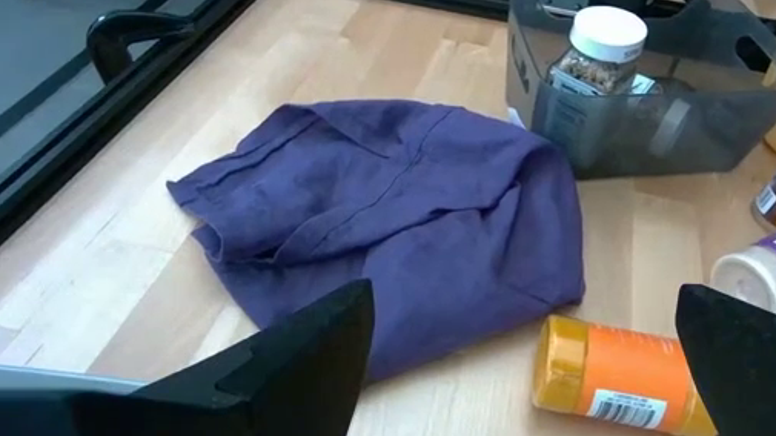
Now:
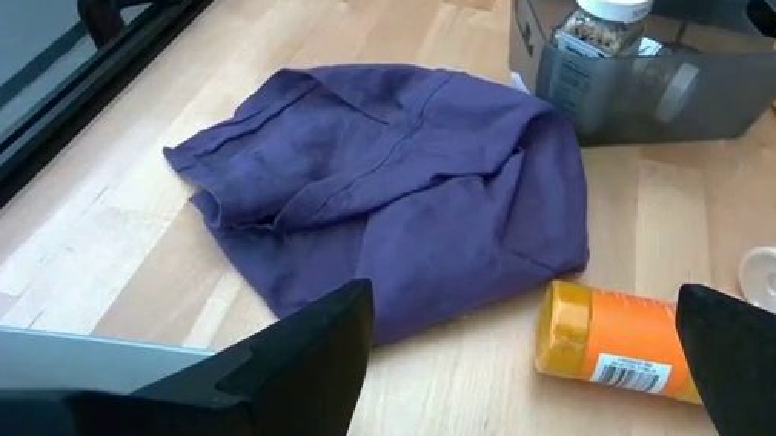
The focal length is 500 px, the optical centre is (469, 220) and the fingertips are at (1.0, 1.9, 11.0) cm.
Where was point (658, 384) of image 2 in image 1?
[654, 419]
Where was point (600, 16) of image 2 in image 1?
[593, 56]
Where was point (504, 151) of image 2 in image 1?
[502, 185]
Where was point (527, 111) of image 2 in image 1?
[524, 146]
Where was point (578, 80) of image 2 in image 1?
[573, 116]
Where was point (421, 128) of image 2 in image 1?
[420, 162]
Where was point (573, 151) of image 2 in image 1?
[569, 185]
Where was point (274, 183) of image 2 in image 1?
[275, 217]
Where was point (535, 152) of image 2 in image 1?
[532, 186]
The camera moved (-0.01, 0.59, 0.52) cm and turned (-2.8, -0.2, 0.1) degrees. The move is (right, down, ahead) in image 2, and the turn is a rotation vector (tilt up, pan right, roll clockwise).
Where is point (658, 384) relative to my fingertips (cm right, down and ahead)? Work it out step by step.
In image 1: (654, 419)
Lens distortion: small
Corrected for the turn = (654, 419) rotated by (2.8, 0.2, -0.1) degrees = (653, 391)
Shift in y = 391 - 384 = 7 px, too small to triangulate
Estimated depth ≈ 23.5 cm
Right of the camera = (x - centre x) × depth / focal length = (658 - 469) × 23.5 / 500 = 8.9 cm
Down from the camera = (y - centre y) × depth / focal length = (384 - 220) × 23.5 / 500 = 7.7 cm
Offset = (right, down, depth) - fingertips = (8.9, 7.7, 23.5) - (1.0, 1.9, 11.0) = (7.9, 5.8, 12.5) cm
If I closed now, would that point be between the fingertips? no
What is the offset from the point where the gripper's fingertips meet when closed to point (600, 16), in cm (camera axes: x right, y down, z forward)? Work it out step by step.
In image 1: (593, 56)
Lens distortion: small, but there's too little parallax to triangulate reliably
Estimated depth ≈ 29.3 cm
Right of the camera = (x - centre x) × depth / focal length = (600 - 469) × 29.3 / 500 = 7.7 cm
Down from the camera = (y - centre y) × depth / focal length = (16 - 220) × 29.3 / 500 = -12.0 cm
Offset = (right, down, depth) - fingertips = (7.7, -12.0, 29.3) - (1.0, 1.9, 11.0) = (6.7, -13.9, 18.3) cm
If I closed now, would that point be between the fingertips? no
